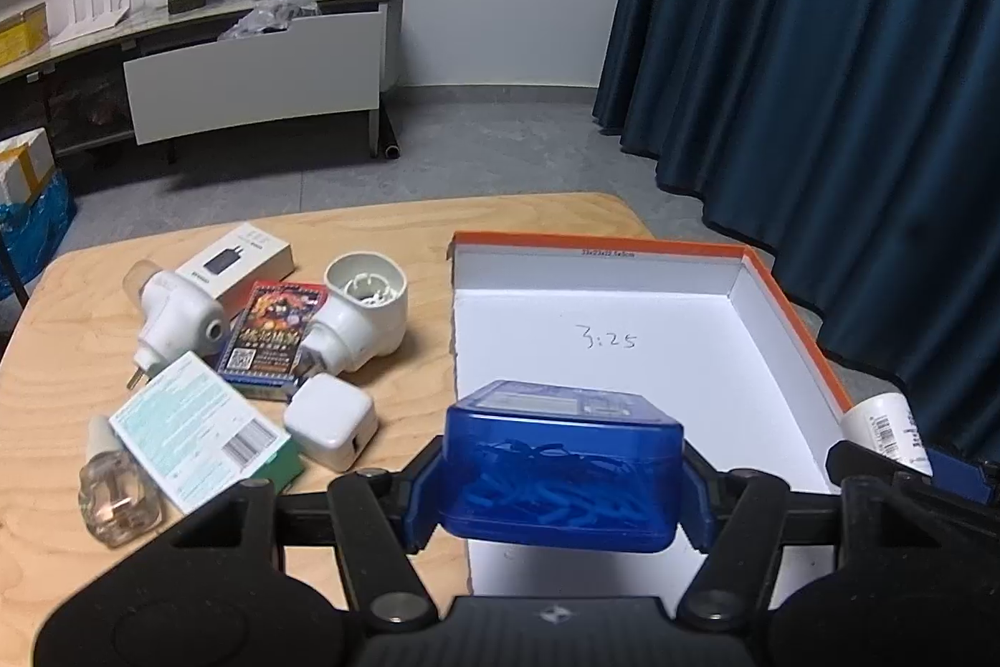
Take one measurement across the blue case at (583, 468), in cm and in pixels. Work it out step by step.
True size ~ 5.5 cm
Opposite edges: (441, 456), (682, 478)
Size in pixels = sqrt((682 - 441)**2 + (478 - 456)**2) = 242 px
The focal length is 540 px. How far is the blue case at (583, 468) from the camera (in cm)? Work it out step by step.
Distance = focal length * true size / size in pixels = 540 * 5.5 / 242 = 12.3 cm
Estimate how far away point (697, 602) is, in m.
0.062
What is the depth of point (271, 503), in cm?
8.3
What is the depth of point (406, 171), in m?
1.257
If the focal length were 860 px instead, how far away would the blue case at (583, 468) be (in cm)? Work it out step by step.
Distance = focal length * true size / size in pixels = 860 * 5.5 / 242 = 19.5 cm
